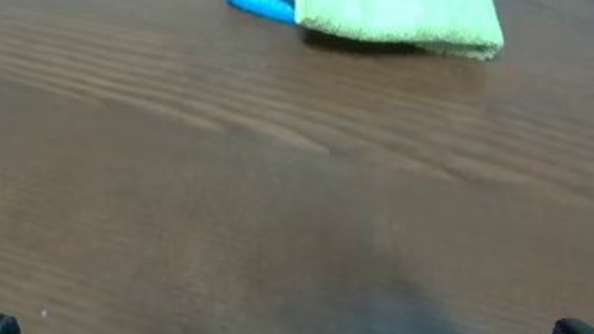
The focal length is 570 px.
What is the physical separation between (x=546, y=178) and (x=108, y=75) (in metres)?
0.273

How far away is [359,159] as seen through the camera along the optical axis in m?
0.326

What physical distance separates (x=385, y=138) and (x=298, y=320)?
132 millimetres

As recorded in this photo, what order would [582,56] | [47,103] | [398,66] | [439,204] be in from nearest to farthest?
[439,204]
[47,103]
[398,66]
[582,56]

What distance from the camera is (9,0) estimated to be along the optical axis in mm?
407

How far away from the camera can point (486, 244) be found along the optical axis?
11.49 inches

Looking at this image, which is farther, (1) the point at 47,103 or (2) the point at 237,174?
(1) the point at 47,103

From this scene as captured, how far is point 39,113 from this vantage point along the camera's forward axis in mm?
327

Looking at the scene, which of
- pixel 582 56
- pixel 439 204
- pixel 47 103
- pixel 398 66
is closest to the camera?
pixel 439 204

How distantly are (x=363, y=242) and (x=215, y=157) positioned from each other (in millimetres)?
95

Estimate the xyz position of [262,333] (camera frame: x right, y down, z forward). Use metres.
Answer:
(-0.015, 0.072, 0.247)

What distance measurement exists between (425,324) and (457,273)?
34mm

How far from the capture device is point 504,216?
12.04 inches

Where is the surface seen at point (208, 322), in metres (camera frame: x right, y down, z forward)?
(-0.039, 0.068, 0.248)

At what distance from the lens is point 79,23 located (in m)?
0.394

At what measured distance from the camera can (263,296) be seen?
260mm

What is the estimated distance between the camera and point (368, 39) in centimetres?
37.0

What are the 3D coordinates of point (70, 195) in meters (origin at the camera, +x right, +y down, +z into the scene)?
(-0.117, 0.015, 0.289)

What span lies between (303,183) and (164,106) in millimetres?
101

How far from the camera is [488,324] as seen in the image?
0.260m

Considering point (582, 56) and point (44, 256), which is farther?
point (582, 56)

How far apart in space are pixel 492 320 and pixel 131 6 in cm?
32.4

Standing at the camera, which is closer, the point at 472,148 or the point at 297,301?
the point at 297,301
